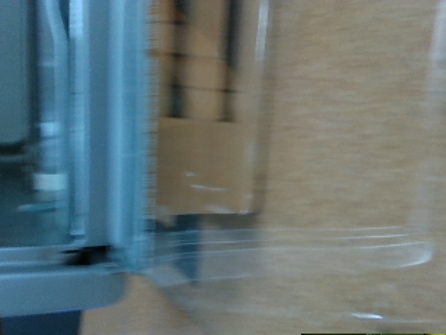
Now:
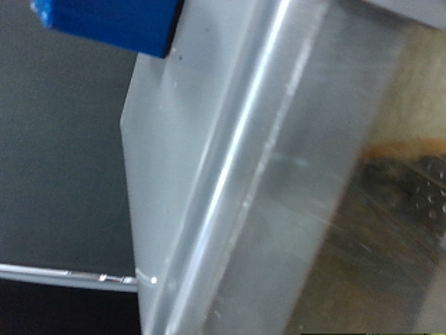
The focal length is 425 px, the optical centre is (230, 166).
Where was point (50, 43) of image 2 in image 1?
out of view
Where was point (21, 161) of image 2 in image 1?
out of view
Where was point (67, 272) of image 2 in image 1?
out of view
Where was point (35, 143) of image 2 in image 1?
out of view
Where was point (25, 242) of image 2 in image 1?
out of view
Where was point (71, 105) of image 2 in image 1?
out of view
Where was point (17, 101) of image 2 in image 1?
out of view
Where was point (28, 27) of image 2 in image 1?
out of view
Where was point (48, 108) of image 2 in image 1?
out of view
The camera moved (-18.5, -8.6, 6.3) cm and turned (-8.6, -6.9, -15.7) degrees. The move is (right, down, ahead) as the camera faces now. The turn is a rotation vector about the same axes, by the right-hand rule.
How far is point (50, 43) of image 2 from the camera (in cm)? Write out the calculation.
Match in image 1: out of view, so can't triangulate
Depth ≈ 44.7 cm
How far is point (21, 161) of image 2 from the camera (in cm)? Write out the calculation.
Match in image 1: out of view, so can't triangulate
Depth ≈ 52.4 cm
